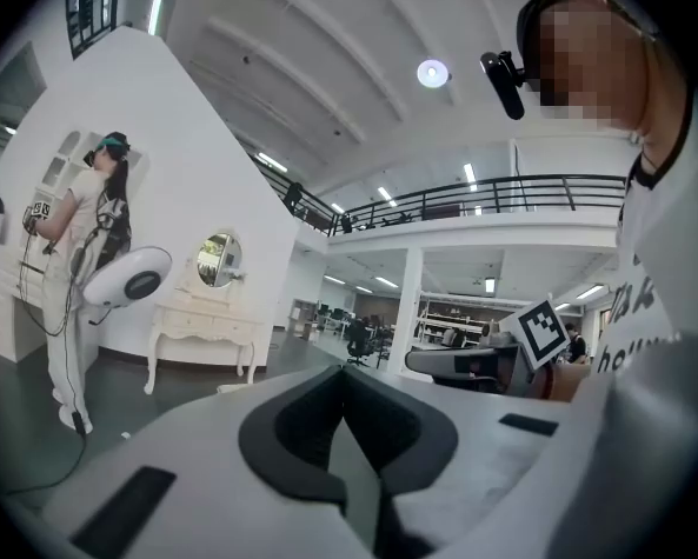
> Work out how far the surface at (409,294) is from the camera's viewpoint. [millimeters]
About 2938 millimeters.
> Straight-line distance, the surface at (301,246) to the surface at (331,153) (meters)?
approx 3.356 meters
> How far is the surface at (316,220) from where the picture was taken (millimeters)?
It's roughly 4506 millimeters from the lens.
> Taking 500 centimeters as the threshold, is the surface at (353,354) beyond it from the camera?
no
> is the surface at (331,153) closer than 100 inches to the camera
no
